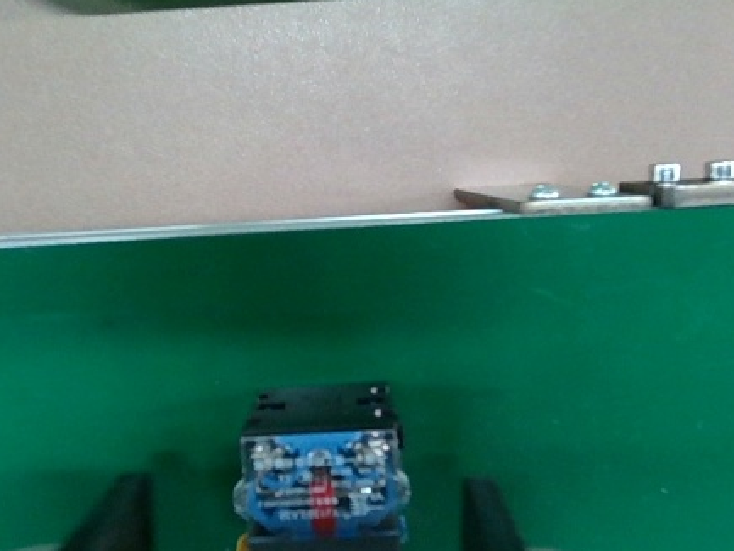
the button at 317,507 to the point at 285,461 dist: 11 millimetres
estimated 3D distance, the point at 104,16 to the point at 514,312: 158 millimetres
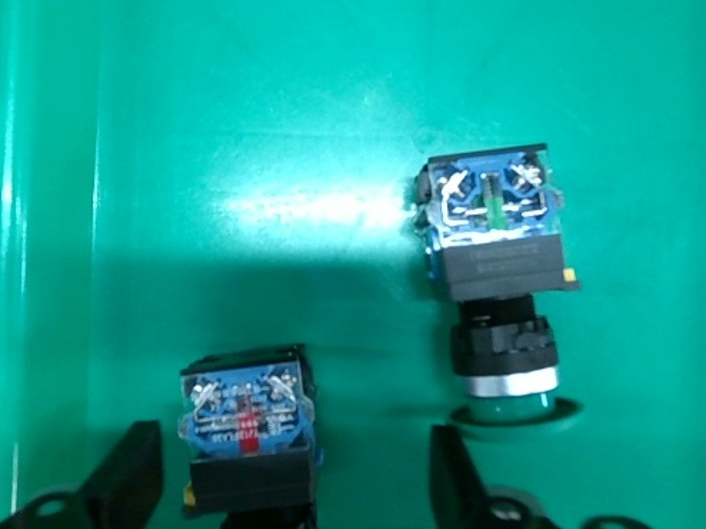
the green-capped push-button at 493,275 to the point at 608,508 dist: 93 millimetres
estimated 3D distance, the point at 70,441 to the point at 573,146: 185 millimetres
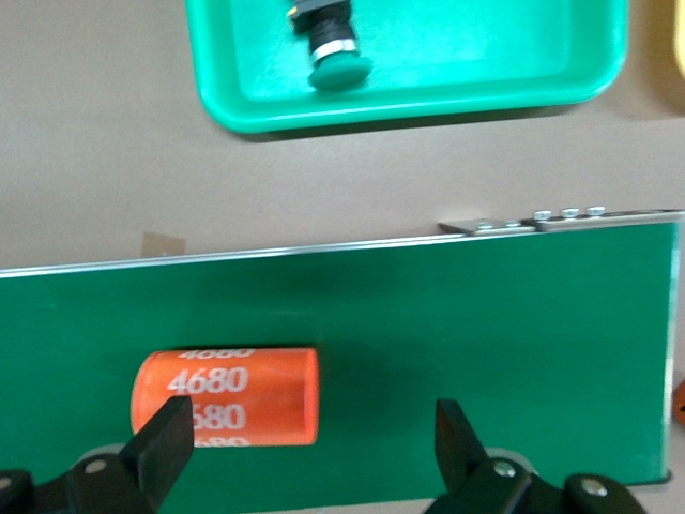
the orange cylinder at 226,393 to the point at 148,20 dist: 235 millimetres
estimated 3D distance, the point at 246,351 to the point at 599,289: 187 millimetres
